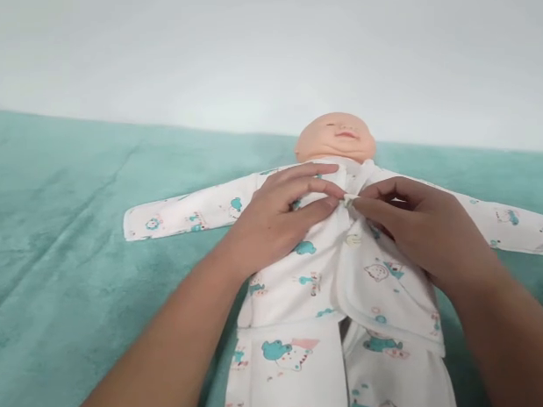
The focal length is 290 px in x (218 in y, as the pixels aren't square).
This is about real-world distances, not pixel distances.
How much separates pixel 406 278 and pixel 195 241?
9.30 inches

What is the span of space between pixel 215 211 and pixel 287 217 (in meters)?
0.139

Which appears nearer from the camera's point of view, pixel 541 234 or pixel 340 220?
pixel 340 220

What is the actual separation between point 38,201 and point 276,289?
0.351 m

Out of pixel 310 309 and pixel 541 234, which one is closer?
pixel 310 309

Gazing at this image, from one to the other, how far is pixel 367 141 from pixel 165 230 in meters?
0.276

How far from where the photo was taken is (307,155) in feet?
1.159

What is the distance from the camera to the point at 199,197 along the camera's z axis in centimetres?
34.7

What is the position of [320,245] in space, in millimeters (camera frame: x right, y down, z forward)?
(41, 46, 241)

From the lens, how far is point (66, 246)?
340 mm

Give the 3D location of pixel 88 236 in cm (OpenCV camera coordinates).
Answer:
(-21.6, 5.1, 35.2)

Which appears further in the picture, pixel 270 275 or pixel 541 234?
pixel 541 234

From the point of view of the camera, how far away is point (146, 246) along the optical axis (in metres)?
0.347

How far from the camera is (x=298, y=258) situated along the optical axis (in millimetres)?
243

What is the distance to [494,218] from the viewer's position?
314 millimetres

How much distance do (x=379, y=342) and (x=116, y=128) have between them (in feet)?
1.910

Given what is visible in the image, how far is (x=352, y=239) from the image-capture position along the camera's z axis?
0.235m

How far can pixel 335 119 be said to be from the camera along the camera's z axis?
0.348m

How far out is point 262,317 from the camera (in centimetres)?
23.4

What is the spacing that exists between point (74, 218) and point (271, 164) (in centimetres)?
27.9

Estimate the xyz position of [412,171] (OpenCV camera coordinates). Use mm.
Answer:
(214, -64, 426)
